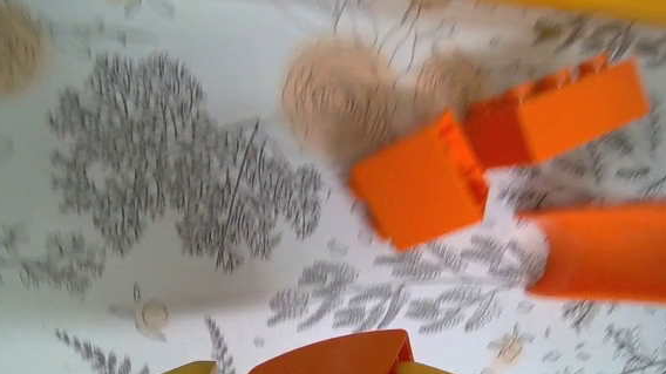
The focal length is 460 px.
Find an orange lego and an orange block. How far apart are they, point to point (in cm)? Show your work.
Orange lego: pixel (546, 116), depth ≈ 13.6 cm
Orange block: pixel (422, 187), depth ≈ 13.4 cm
Offset in the image plane ≈ 4.4 cm
Depth offset = 13.6 - 13.4 = 0.2 cm
Total distance = sqrt(offset in the image plane^2 + depth offset^2) = sqrt(4.4^2 + 0.2^2) = 4.4 cm
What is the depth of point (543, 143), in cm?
13.6
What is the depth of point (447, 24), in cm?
16.3
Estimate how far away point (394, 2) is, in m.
0.158
